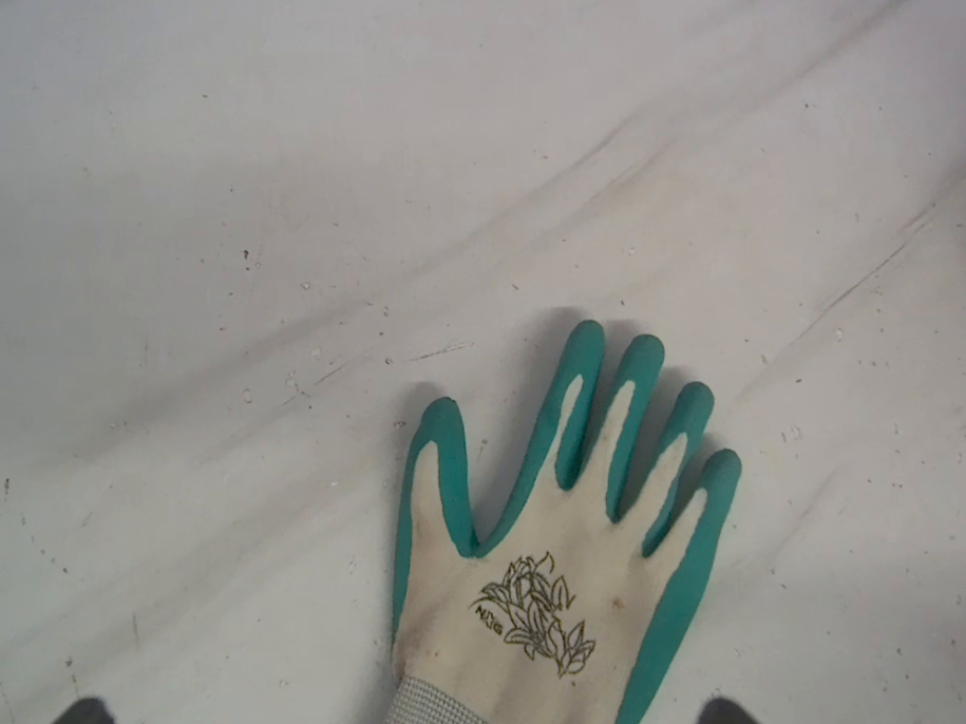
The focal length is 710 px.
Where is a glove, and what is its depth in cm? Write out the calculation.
Location: (540, 622)
Endpoints: (393, 609), (656, 689)
Size in the image = √((656 - 393)² + (689 - 609)²) = 275 px
True size ≈ 10.1 cm
Distance from the camera = focal length · true size / size in the image = 710 · 10.1 / 275 = 26.1 cm
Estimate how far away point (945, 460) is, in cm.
31.7
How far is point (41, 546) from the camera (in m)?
0.27
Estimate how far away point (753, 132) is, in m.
0.37
